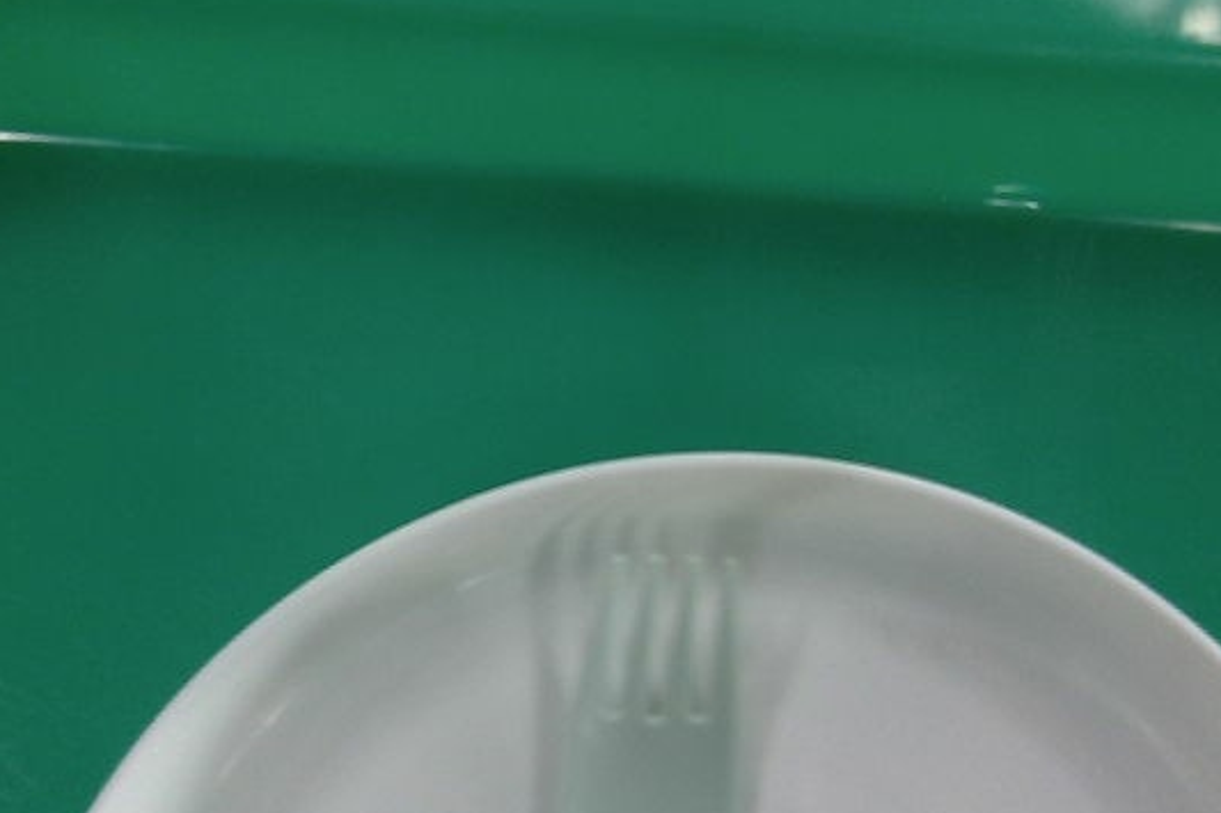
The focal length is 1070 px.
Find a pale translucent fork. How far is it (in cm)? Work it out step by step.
Pixel: (649, 795)
Edges: (562, 782), (736, 782)
Size in pixels = 736 - 562 = 174 px
True size ≈ 2.5 cm
Depth = focal length × true size / size in pixels = 1070 × 2.5 / 174 = 15.4 cm
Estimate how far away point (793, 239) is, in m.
0.16
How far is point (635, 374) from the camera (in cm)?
15.8
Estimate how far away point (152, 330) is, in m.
0.16
